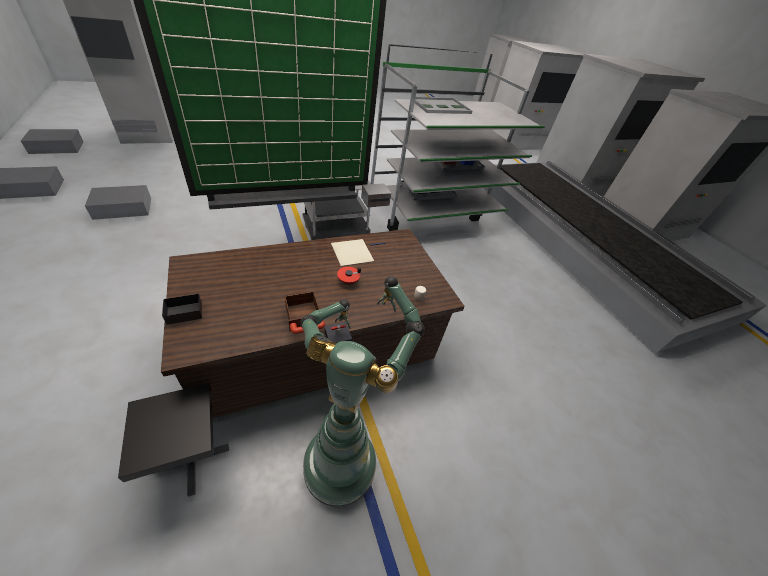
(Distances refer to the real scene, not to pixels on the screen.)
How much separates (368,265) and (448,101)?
7.912 ft

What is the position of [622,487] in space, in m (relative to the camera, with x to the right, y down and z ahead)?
(1.741, 1.456, 2.481)

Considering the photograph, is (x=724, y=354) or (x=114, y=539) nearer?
(x=114, y=539)

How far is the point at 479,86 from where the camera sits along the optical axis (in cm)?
831.1

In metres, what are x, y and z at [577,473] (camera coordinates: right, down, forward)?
(1.430, 1.371, 2.512)

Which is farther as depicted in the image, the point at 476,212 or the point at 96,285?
the point at 476,212

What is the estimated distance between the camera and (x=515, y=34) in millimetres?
8466

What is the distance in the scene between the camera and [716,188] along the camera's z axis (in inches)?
182.19

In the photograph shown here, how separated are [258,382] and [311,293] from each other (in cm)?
72.5

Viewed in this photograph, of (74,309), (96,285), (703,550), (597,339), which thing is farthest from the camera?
(597,339)

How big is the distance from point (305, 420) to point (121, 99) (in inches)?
211.28

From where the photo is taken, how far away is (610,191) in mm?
5236

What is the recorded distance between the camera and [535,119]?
6.87 m

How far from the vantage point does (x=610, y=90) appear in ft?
16.23

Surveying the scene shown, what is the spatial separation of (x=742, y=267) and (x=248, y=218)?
6978 mm

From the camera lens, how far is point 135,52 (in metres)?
4.56

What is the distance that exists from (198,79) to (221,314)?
151.7 cm

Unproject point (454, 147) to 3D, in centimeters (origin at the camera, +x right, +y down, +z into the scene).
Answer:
(78.1, -155.7, 376.7)

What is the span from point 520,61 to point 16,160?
809.4cm

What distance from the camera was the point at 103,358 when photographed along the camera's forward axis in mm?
2676

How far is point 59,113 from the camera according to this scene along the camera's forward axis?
5668mm

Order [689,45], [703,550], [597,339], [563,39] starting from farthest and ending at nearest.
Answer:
[563,39]
[689,45]
[597,339]
[703,550]

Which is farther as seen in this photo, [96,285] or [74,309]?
[96,285]
